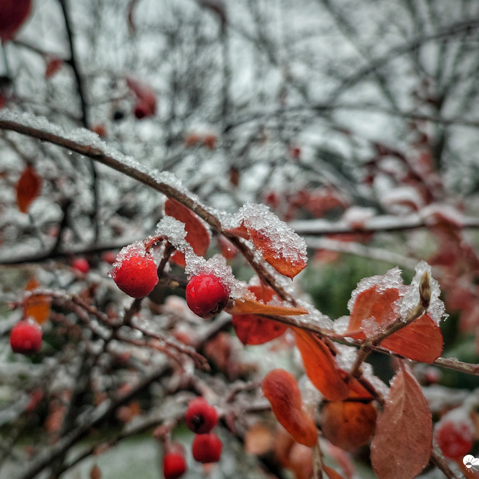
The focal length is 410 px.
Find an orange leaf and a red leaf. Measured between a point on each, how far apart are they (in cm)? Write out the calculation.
Orange leaf: at (289, 406), depth ≈ 8.8 cm
Red leaf: at (383, 315), depth ≈ 7.8 cm
Offset in the image plane ≈ 2.7 cm
Depth offset = 8.8 − 7.8 = 1.0 cm
Distance = √(offset in the image plane² + depth offset²) = √(2.7² + 1.0²) = 2.9 cm
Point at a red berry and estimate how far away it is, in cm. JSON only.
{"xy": [135, 271], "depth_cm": 7.5}
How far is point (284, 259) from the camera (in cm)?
7.4
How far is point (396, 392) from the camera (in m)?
0.080
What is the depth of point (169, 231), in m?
0.082
